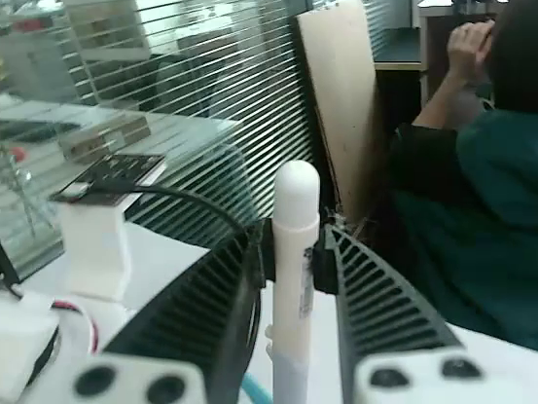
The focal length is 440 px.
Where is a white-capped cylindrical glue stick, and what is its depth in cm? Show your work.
Location: (297, 182)
Opposite edges: (276, 282), (313, 282)
Span in the image = 313 − 276 = 37 px
True span ≈ 1.1 cm
Depth = focal length × true span ÷ span in the image = 440 × 1.1 ÷ 37 = 13.1 cm
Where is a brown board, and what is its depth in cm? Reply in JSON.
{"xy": [334, 31], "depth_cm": 119.7}
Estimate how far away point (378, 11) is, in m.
1.449
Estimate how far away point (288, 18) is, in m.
1.096
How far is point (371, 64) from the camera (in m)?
1.379
